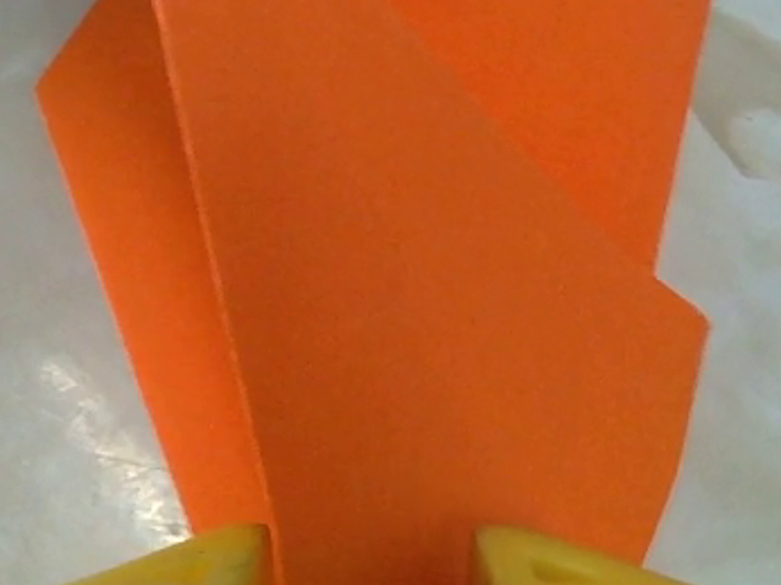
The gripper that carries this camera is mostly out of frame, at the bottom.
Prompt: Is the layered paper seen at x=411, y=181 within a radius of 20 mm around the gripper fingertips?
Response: No

